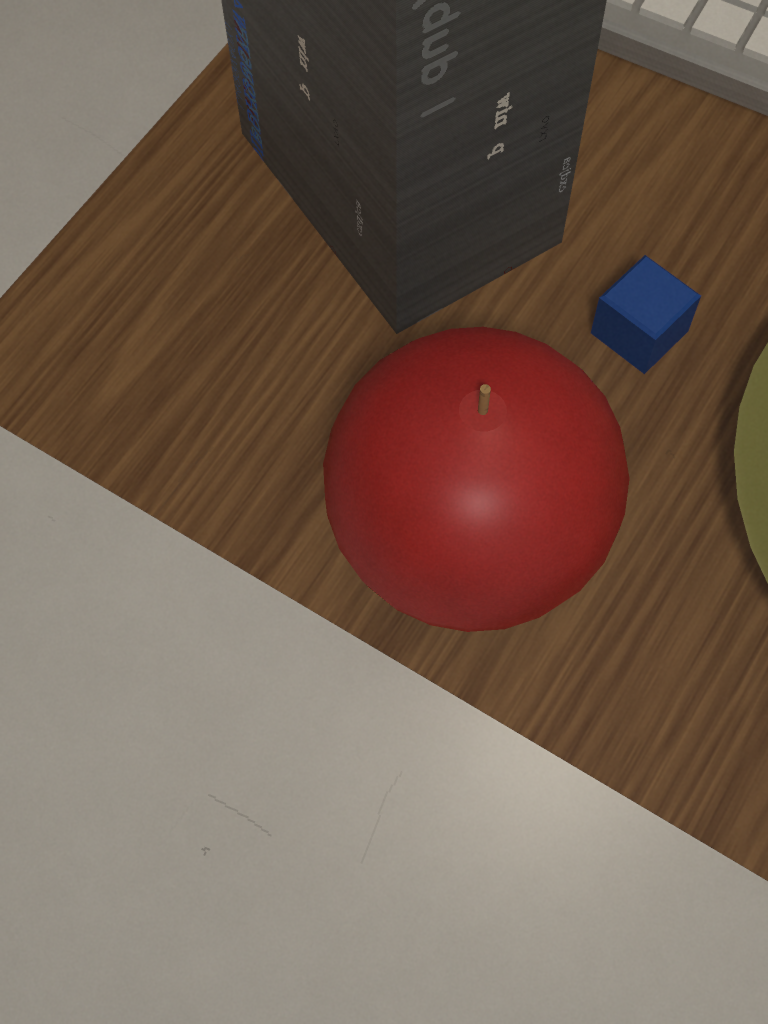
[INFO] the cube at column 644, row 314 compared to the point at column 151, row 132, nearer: cube at column 644, row 314
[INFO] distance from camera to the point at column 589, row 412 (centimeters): 33
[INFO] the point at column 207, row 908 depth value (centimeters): 34
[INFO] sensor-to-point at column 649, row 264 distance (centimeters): 40
